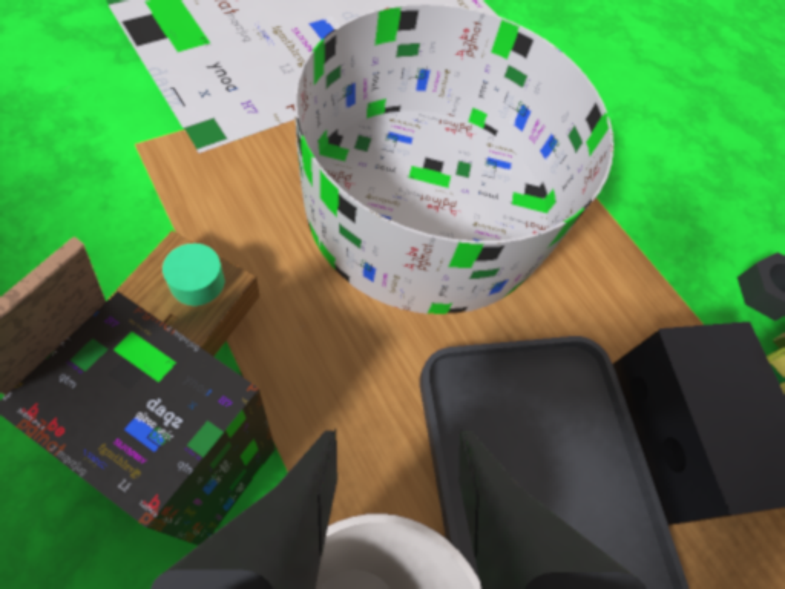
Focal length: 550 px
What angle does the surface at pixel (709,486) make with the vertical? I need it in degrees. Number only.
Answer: 0
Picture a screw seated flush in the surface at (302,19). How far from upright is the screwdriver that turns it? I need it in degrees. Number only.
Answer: 0
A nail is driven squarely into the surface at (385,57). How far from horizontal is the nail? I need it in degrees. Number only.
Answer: 2
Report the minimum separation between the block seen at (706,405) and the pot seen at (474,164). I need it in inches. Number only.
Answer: 2.8
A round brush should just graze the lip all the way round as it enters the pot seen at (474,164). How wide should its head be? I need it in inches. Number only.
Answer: 7.0
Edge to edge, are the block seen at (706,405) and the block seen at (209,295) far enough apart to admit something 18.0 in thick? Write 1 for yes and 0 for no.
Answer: 0
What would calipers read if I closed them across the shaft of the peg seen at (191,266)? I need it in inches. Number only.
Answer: 1.2
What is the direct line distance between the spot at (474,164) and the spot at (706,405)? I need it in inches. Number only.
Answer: 8.6
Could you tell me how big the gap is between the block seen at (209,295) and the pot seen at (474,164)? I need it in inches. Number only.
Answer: 1.8
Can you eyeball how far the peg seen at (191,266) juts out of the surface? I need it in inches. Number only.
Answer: 0.7
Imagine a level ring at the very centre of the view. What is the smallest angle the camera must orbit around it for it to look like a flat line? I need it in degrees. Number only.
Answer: 61
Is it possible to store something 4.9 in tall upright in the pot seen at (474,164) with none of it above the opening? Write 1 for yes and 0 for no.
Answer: 0
